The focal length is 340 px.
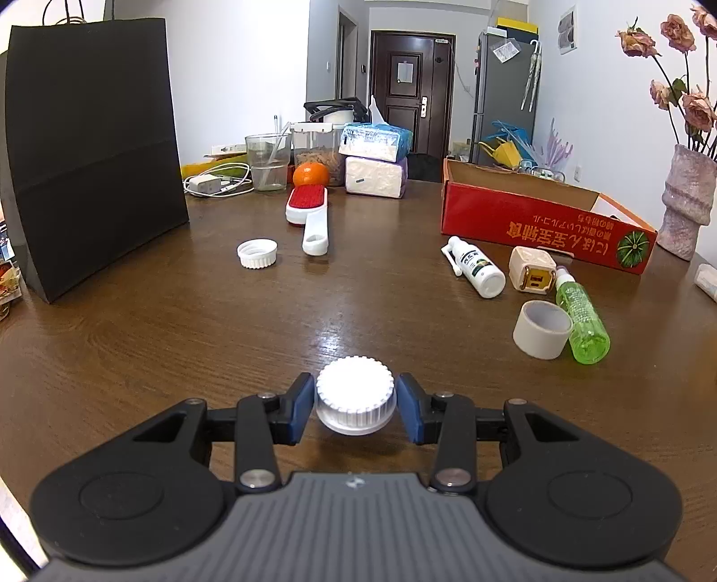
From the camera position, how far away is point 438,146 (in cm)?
435.3

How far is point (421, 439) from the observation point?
0.10 m

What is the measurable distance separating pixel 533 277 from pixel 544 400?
0.15 m

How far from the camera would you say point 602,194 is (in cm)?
49.9

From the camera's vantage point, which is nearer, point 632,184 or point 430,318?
point 430,318

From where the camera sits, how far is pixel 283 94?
2443 millimetres

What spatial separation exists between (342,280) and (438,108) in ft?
15.56

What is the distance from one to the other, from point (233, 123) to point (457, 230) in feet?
9.85

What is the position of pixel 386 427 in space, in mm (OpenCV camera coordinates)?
(17, 72, 176)

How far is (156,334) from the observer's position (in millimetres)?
234

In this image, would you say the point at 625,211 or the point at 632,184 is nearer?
the point at 625,211

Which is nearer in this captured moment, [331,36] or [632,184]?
[632,184]

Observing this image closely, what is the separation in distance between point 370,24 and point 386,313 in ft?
16.68

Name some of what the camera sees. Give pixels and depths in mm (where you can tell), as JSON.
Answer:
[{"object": "white bottle", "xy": [477, 268], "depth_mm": 292}, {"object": "wooden table", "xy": [179, 322], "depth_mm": 249}, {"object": "clear glass", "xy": [267, 162]}, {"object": "black paper bag", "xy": [89, 147], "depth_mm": 265}, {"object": "green spray bottle", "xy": [580, 320], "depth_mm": 221}, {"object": "lidded jar", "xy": [319, 152], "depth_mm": 593}]

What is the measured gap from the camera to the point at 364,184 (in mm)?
562

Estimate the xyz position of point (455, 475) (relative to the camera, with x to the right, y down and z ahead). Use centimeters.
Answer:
(2.0, 3.7, 6.0)

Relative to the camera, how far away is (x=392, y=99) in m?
4.16

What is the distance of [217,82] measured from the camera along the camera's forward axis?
2.46 metres
